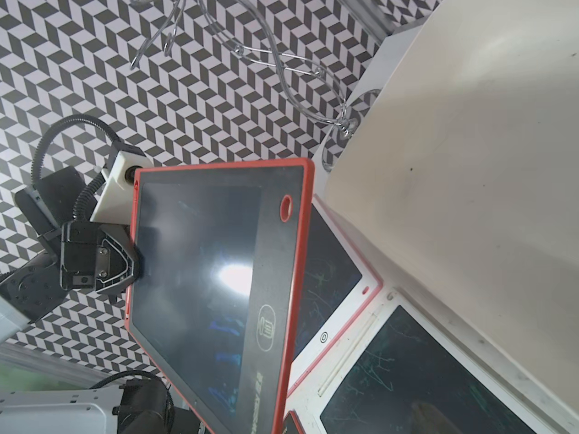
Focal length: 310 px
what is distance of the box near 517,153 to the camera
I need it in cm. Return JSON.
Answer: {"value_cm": 29.4}
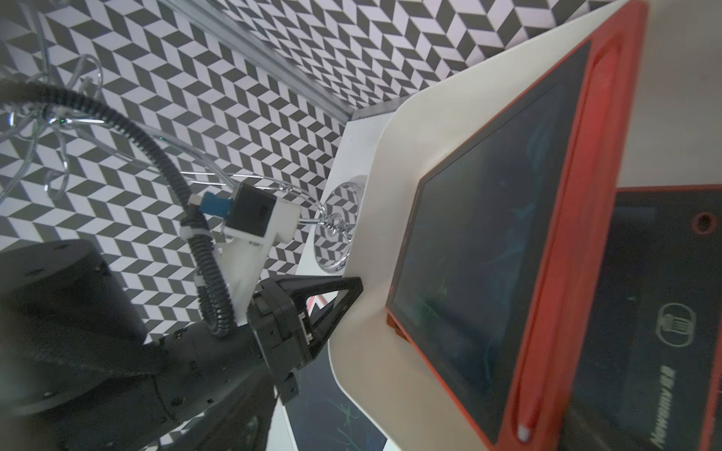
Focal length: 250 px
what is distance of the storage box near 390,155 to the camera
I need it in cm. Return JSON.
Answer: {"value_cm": 26.6}
